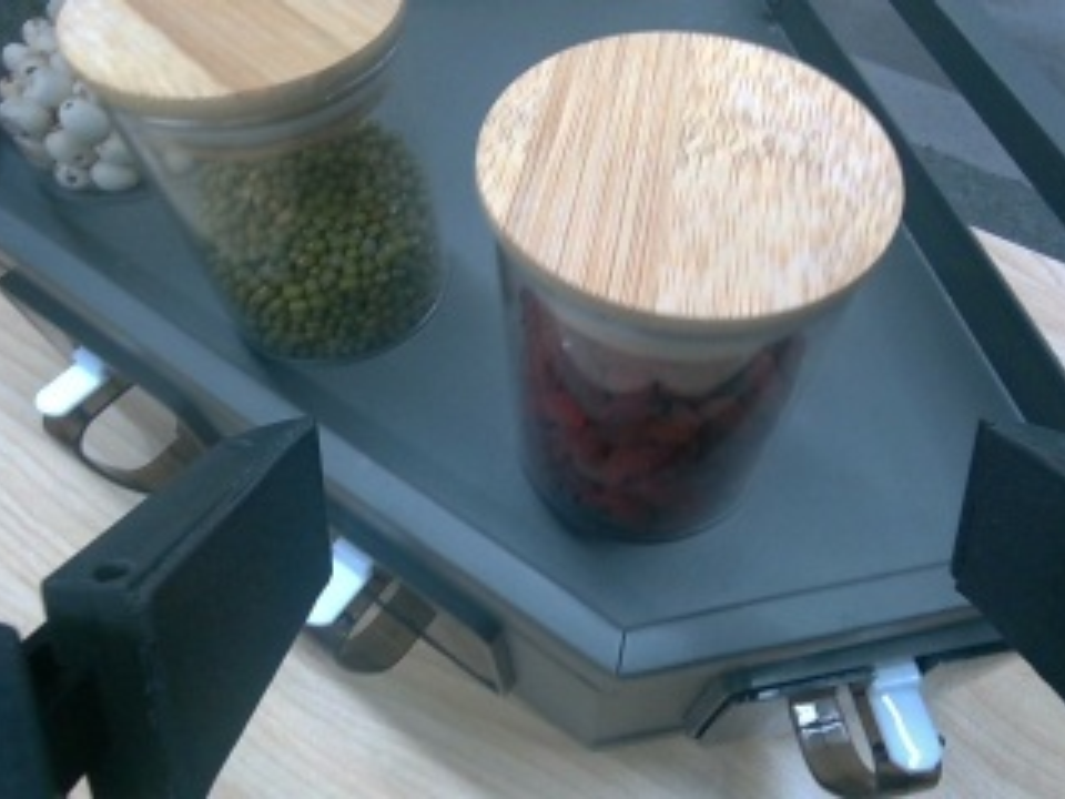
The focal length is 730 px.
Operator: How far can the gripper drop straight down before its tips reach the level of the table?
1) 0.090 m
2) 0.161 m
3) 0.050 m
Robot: 2) 0.161 m
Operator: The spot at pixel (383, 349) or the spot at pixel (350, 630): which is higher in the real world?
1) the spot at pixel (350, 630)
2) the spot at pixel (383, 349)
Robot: 2) the spot at pixel (383, 349)
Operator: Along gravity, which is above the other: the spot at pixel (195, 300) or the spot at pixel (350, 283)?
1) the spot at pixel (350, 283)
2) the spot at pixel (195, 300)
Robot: 1) the spot at pixel (350, 283)
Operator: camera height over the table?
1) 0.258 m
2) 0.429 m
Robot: 1) 0.258 m
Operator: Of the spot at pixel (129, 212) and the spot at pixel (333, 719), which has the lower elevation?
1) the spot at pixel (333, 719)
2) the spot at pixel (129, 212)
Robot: 1) the spot at pixel (333, 719)
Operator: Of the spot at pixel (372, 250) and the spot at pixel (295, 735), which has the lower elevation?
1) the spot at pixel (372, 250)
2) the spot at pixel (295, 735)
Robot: 2) the spot at pixel (295, 735)
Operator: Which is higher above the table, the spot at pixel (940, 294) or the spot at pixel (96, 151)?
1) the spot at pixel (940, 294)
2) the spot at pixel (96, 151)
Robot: 2) the spot at pixel (96, 151)
